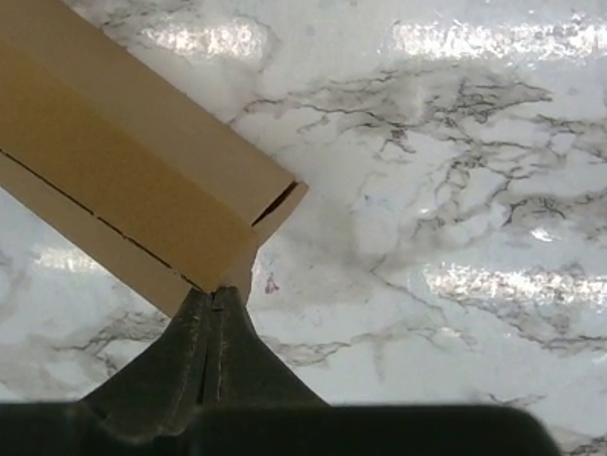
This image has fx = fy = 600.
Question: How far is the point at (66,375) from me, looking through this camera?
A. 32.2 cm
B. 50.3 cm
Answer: A. 32.2 cm

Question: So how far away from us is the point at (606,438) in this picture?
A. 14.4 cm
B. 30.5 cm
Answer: B. 30.5 cm

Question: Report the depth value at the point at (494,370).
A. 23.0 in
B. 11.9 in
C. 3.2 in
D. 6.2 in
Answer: B. 11.9 in

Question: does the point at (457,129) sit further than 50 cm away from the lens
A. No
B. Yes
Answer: A. No

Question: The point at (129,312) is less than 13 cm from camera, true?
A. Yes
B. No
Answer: B. No

